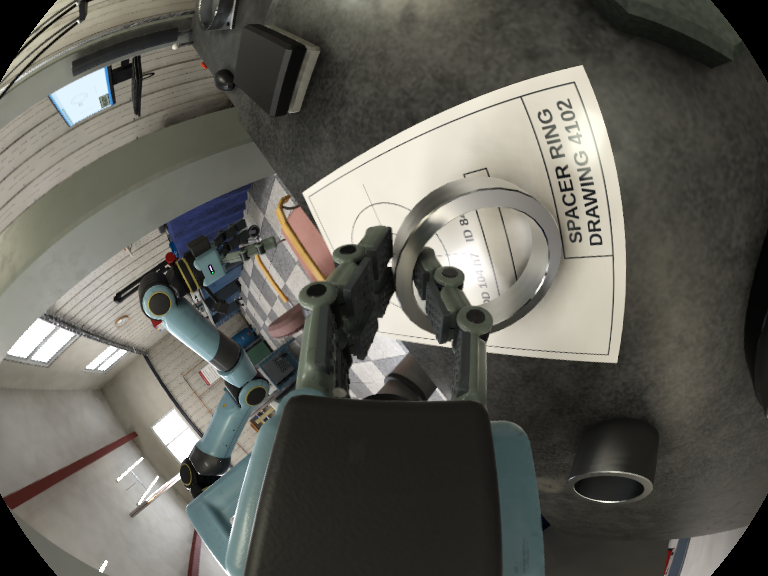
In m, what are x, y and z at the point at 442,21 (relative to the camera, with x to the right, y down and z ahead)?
(0.037, -0.170, 0.102)

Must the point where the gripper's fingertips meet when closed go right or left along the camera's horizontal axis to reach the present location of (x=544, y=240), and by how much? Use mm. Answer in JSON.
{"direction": "right", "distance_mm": 82}

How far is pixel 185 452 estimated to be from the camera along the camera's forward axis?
4.260 metres

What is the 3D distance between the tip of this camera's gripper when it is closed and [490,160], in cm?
9.2

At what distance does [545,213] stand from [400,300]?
0.307 ft

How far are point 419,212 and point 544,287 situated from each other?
9.5cm

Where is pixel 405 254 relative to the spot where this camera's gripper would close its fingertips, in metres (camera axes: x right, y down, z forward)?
(0.001, -0.005, -0.016)

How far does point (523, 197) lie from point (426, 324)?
0.306ft

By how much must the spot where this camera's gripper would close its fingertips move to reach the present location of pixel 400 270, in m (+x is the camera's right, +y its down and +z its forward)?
(-0.001, 0.002, -0.010)

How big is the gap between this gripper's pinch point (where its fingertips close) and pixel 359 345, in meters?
0.052

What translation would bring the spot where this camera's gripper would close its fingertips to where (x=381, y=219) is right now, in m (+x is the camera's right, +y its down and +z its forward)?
(-0.012, -0.051, 0.090)

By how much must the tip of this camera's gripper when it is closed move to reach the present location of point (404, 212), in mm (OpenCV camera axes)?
(8, -52, 70)

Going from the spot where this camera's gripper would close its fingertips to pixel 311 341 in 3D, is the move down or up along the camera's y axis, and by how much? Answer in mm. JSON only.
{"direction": "down", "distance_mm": 28}

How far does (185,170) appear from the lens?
0.307 m

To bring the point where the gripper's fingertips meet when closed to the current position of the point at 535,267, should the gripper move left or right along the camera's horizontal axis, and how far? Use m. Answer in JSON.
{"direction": "right", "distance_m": 0.089}

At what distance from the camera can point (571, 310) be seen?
6.27 inches

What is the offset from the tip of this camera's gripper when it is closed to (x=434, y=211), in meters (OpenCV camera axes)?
(0.013, -0.024, -0.030)

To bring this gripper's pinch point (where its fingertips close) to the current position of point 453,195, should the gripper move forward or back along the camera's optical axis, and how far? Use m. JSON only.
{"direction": "back", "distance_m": 0.032}

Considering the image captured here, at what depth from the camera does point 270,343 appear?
557.7cm

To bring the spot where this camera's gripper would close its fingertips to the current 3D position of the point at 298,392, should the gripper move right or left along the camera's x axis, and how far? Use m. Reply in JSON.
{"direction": "left", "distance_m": 0.032}
